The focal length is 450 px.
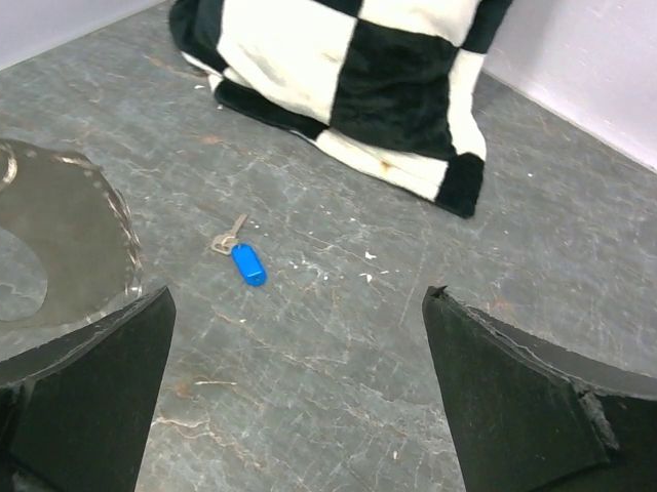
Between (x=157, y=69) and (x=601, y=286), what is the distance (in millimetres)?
577

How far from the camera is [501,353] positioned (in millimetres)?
94

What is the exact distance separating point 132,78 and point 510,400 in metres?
0.596

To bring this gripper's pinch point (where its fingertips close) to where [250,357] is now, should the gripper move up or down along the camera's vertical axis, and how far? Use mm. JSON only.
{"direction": "down", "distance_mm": 79}

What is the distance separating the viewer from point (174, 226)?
44.2 cm

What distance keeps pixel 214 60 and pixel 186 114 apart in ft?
0.243

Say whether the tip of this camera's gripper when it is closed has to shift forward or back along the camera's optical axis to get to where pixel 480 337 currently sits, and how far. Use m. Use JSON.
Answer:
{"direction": "back", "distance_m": 0.045}

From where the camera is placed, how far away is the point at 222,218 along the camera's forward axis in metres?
0.453

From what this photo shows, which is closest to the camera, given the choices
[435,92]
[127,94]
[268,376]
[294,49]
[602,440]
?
[602,440]

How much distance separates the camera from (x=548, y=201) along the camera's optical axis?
516 millimetres

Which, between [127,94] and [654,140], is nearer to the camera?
[127,94]

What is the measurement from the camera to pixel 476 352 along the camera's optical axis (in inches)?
4.18

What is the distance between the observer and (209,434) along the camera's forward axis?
344 mm

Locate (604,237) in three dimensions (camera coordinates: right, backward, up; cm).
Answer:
(29.8, -49.7, 0.9)

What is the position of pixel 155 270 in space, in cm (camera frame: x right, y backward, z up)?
(-16.5, -41.3, -2.3)

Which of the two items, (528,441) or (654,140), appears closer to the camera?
(528,441)

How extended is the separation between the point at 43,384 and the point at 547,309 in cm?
45.3

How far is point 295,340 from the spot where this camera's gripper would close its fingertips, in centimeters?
25.4

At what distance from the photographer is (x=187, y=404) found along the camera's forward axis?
0.353 metres

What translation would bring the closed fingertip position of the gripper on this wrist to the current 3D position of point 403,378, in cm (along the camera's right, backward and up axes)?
(7.5, -23.8, -9.8)

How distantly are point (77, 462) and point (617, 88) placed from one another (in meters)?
0.671

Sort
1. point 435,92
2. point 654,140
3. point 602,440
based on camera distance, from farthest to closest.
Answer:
point 654,140, point 435,92, point 602,440

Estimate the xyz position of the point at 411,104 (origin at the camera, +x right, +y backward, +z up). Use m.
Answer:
(0.087, -0.474, 0.150)

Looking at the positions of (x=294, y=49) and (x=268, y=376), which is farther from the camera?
(x=294, y=49)

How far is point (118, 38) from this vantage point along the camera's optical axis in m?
0.591

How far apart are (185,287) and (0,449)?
0.357 metres

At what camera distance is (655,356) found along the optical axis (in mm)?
427
